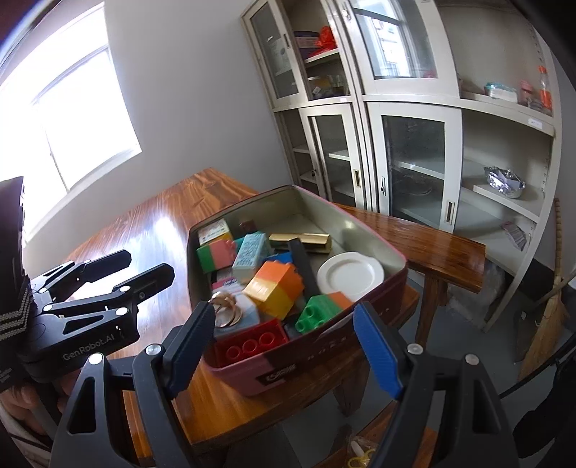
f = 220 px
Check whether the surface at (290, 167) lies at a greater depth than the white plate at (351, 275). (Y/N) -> Y
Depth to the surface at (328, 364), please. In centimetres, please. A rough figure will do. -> 17 cm
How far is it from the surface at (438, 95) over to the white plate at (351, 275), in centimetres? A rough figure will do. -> 73 cm
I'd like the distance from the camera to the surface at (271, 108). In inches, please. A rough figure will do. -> 55 in
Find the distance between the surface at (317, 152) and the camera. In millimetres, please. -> 1290 mm
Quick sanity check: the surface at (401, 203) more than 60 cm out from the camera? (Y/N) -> Y
